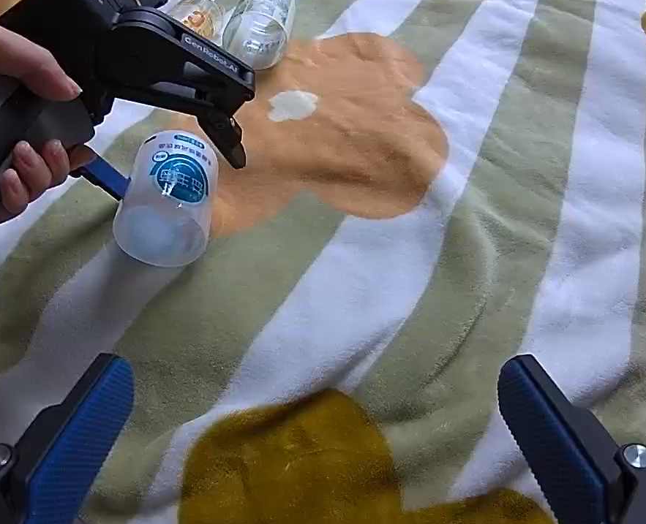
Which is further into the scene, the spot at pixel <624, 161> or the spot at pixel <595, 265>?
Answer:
The spot at pixel <624, 161> is deeper.
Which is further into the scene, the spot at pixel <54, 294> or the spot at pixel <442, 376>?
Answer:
The spot at pixel <54, 294> is deeper.
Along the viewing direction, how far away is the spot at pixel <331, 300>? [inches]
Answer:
The camera is 10 inches from the spot at pixel <331, 300>.
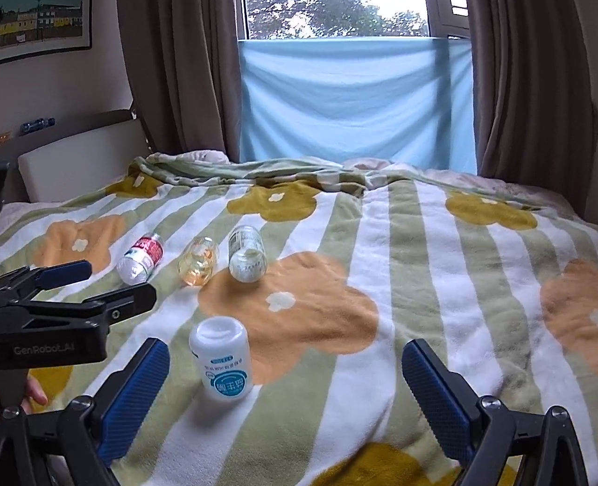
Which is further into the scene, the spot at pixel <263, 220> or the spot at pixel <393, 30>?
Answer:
The spot at pixel <393, 30> is deeper.
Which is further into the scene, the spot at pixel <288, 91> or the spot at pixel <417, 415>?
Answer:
The spot at pixel <288, 91> is deeper.
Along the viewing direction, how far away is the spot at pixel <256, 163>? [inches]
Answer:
The camera is 37 inches from the spot at pixel <256, 163>.
